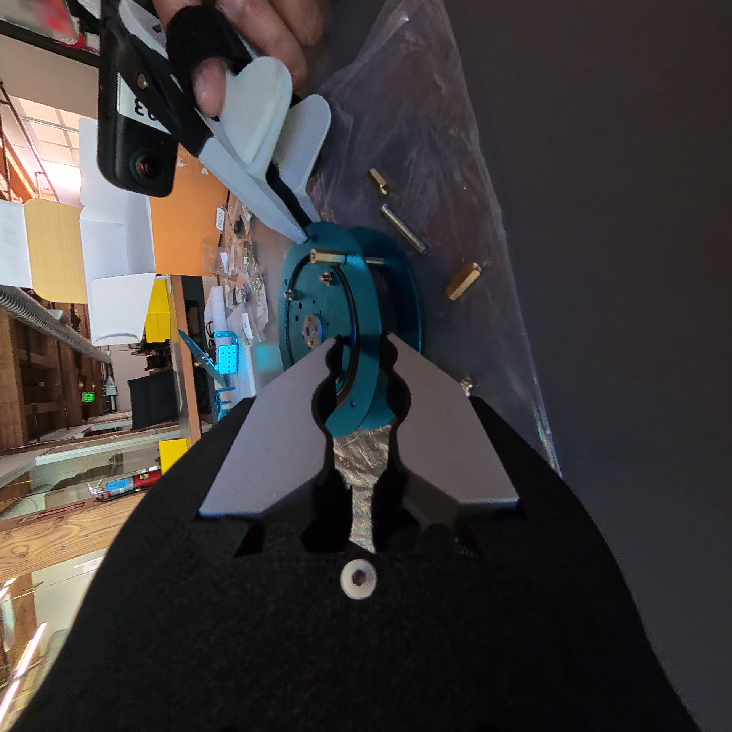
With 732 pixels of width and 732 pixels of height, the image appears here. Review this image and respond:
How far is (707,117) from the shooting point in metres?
0.069

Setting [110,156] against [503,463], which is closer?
[503,463]

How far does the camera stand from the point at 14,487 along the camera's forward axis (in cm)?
391.3

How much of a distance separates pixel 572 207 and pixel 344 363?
4.27 inches

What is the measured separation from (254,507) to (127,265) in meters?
0.938

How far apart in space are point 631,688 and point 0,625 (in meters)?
6.484

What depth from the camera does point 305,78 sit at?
0.180 metres

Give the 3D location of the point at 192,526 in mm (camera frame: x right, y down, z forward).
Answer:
(-34, 32, 61)

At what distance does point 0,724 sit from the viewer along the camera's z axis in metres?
3.188

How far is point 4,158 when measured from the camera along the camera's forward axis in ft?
15.566

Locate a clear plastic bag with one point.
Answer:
(416, 119)

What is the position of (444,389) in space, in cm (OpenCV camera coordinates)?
(2.5, 0.7, 9.9)

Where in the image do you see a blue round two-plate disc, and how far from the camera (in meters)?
(317,301), 0.176 meters

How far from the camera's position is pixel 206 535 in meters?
0.059

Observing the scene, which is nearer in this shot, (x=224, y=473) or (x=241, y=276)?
(x=224, y=473)

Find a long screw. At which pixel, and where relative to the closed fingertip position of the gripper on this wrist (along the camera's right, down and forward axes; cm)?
(402, 229), offset (1.7, -5.0, -0.7)

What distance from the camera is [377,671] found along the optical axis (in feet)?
0.134

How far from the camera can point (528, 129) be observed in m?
0.100

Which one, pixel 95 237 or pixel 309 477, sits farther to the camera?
pixel 95 237

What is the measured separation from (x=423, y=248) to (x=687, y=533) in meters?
0.126
